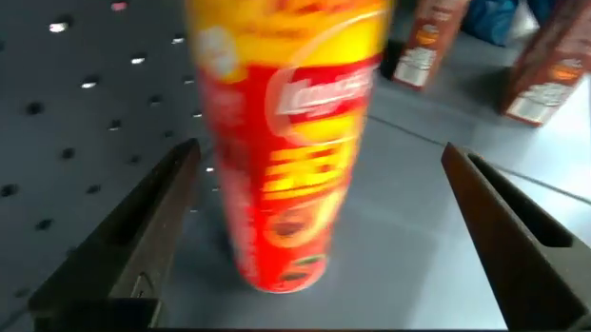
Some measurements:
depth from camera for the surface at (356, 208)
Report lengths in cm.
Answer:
25.4 cm.
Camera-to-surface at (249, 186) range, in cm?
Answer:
13.0 cm.
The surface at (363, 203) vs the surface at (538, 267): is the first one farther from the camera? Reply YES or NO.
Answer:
YES.
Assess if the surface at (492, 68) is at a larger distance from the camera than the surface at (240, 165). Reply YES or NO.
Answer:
YES.
